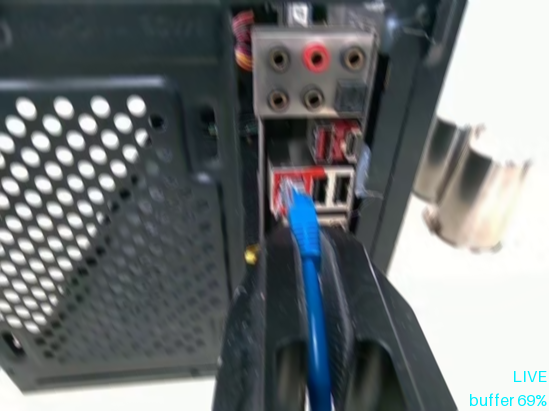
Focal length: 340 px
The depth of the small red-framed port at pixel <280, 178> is 12.4 centimeters.
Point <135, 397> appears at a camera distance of 18.7 centimeters.
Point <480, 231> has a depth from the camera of 28.5 centimeters.
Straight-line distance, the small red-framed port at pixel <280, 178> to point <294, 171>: 0.6 centimeters.
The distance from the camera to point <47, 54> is 9.3 centimeters.
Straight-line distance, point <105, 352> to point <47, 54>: 14.4 centimeters.
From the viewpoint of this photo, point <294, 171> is 12.4 centimeters away.
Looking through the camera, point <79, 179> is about 11.8 centimeters away.
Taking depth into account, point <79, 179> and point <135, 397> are 13.7 centimeters apart.
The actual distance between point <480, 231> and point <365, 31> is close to 24.7 centimeters.
